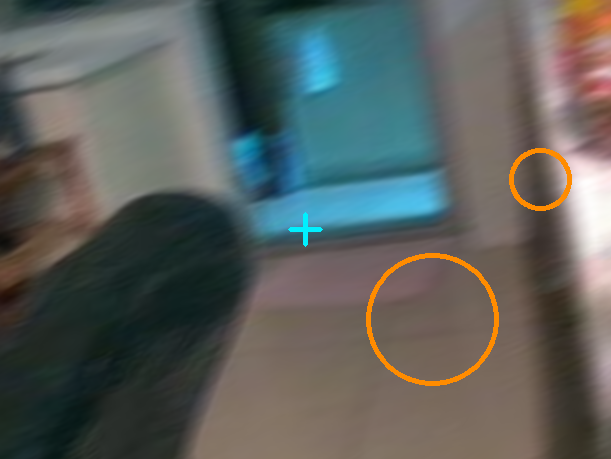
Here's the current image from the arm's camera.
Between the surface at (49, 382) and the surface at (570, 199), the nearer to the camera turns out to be the surface at (49, 382).
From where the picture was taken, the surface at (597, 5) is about 55.7 centimetres away.
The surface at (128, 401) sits 7.4 centimetres from the camera.
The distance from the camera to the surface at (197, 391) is 9.1 centimetres.
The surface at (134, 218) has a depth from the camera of 8.9 centimetres.
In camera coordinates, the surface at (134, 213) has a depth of 9.1 centimetres.
